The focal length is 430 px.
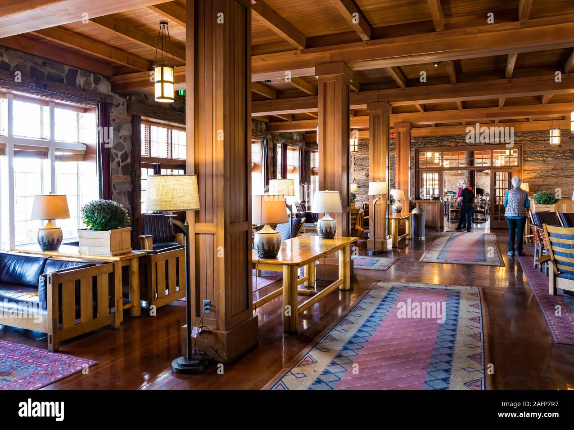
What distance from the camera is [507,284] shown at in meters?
6.21

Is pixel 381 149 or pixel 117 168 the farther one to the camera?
pixel 381 149

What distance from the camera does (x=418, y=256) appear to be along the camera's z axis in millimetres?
8857

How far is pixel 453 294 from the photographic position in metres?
5.67

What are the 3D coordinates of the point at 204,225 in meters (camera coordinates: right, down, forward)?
(-0.69, 0.09, 3.58)

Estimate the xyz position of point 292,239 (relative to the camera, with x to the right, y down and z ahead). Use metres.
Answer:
(0.08, 0.33, 5.86)

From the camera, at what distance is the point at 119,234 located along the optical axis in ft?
15.5

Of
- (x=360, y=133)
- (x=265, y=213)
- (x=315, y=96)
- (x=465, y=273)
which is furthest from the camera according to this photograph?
(x=360, y=133)

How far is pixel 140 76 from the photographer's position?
7.60m

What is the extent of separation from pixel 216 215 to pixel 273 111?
758cm

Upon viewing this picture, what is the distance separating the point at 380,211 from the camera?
31.6 ft

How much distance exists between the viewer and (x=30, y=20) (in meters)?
4.37

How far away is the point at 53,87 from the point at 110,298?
158 inches

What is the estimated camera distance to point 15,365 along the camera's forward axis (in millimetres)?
3463

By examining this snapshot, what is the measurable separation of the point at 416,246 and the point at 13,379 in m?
8.78

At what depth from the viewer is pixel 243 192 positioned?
3.83 metres

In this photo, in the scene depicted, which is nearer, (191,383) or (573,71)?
(191,383)

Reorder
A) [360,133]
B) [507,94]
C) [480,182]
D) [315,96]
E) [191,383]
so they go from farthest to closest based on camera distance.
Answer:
[480,182] > [360,133] > [315,96] > [507,94] > [191,383]

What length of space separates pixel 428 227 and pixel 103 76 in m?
10.7

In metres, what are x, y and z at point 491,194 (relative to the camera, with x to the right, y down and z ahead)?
(6.92, -0.68, 14.54)

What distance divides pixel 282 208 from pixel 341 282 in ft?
6.38

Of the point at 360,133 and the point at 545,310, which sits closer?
the point at 545,310

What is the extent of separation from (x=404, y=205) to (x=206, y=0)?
9.07 metres
